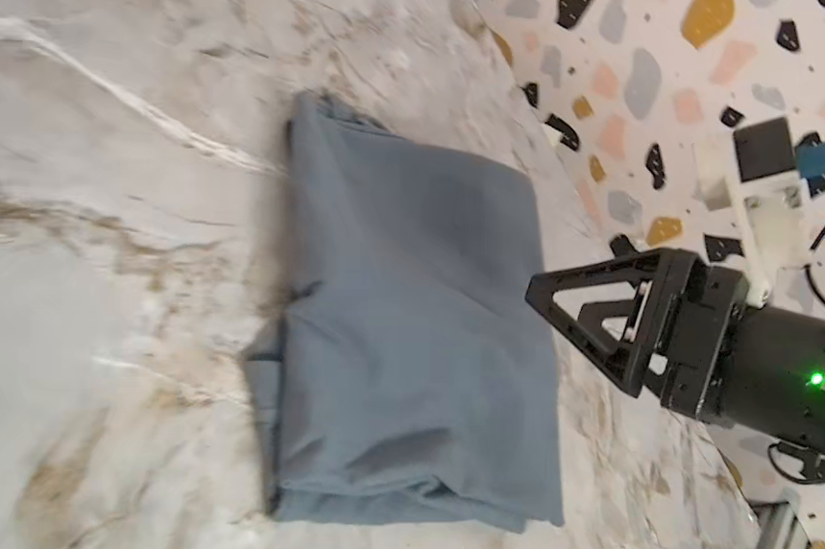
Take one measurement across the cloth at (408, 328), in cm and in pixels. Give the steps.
Real size: about 25.9 cm
Edges: (399, 521), (418, 145)
Apparent size = sqrt((418 - 399)^2 + (521 - 145)^2) = 376 px
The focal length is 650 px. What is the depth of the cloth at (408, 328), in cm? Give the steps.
Distance = focal length * real size / apparent size = 650 * 25.9 / 376 = 44.8 cm
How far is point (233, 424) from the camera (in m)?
0.346
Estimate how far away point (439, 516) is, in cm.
40.6
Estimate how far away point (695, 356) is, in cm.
28.7
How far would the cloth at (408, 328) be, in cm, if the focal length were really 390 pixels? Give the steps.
Distance = focal length * real size / apparent size = 390 * 25.9 / 376 = 26.9 cm
